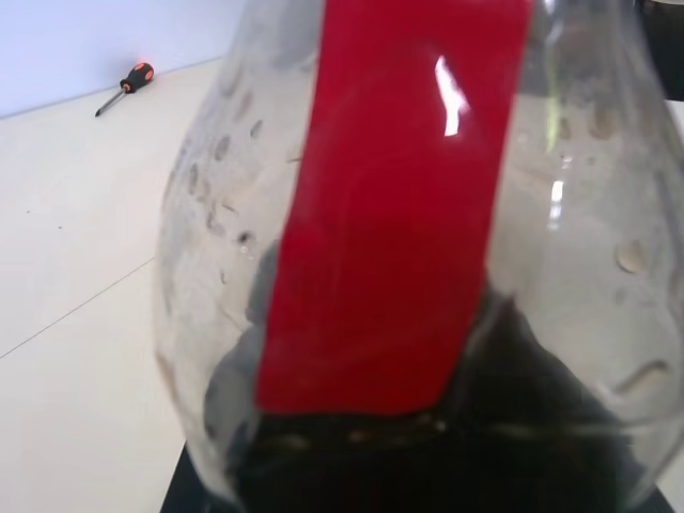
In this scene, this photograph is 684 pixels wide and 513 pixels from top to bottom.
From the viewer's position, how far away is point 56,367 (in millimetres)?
239

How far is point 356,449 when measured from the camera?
0.212 ft

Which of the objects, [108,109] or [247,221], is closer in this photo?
[247,221]

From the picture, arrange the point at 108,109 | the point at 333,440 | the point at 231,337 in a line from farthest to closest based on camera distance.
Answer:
the point at 108,109, the point at 231,337, the point at 333,440

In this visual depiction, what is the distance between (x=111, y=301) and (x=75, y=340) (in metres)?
0.034

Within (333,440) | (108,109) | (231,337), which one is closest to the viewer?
(333,440)

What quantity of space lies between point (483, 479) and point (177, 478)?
1.90 inches

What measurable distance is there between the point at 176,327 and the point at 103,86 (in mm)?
573

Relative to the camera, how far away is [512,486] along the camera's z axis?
0.063 metres

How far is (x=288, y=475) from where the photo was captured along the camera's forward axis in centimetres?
6.4

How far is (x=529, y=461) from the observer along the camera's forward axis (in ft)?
0.221

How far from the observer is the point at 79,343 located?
0.252m

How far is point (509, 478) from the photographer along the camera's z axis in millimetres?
64

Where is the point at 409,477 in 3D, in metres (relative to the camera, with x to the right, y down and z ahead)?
(0.010, 0.032, 0.062)

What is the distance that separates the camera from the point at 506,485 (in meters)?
0.064

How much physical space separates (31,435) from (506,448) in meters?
0.232

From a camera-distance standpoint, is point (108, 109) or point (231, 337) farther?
point (108, 109)

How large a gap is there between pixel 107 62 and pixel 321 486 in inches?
28.22

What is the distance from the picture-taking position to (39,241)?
1.105 feet

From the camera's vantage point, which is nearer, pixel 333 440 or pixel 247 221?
pixel 333 440

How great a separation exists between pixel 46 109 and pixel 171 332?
0.565 meters

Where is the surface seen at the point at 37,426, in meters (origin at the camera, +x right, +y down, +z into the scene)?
(-0.151, 0.084, 0.209)

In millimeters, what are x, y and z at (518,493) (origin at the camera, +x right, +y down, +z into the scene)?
(27, 35, 63)
